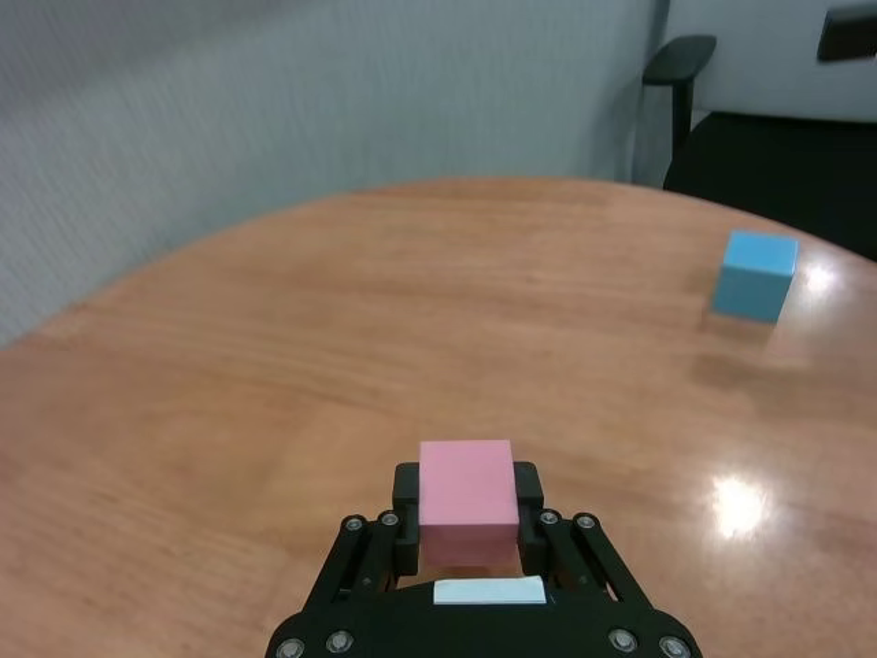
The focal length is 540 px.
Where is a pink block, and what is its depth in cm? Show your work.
Location: (467, 476)
Opposite edges: (469, 442), (469, 565)
Span in pixels = 565 - 442 = 123 px
True span ~ 3.8 cm
Distance from the camera = focal length * true span / span in pixels = 540 * 3.8 / 123 = 16.7 cm
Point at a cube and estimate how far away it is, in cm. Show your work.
Location: (757, 274)
Opposite edges: (745, 316), (767, 234)
Span in pixels = sqrt((767 - 745)**2 + (316 - 234)**2) = 85 px
True span ~ 4.1 cm
Distance from the camera = focal length * true span / span in pixels = 540 * 4.1 / 85 = 26.0 cm
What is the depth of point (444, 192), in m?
0.41
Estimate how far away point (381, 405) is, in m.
0.27
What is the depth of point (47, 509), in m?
0.25
